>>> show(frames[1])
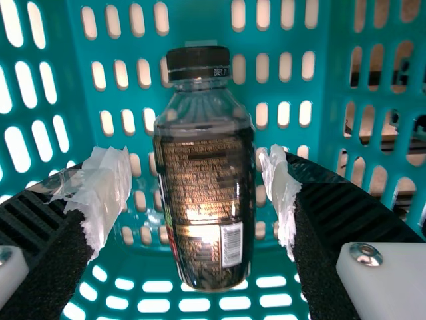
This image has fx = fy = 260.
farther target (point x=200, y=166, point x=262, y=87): Point x=262, y=87.
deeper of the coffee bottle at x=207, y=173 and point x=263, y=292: Point x=263, y=292.
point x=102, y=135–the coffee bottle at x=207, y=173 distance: 0.115m.
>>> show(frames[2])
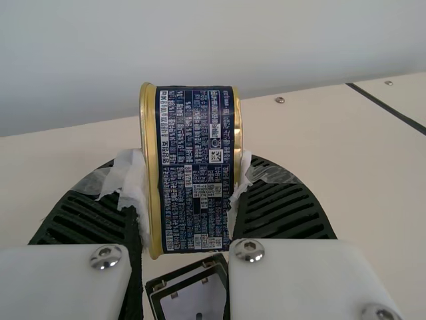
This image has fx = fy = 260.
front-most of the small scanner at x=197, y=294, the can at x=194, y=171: The can.
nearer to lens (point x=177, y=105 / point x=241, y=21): Point x=177, y=105.
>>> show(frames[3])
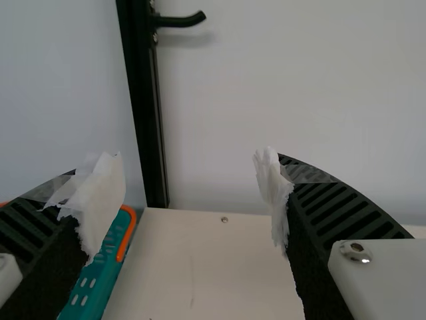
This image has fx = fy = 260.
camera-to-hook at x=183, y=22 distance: 0.378m.
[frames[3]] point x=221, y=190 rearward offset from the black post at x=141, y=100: 0.148m.
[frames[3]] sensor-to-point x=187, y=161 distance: 0.549m.
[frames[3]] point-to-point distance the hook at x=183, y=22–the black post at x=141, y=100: 0.140m.
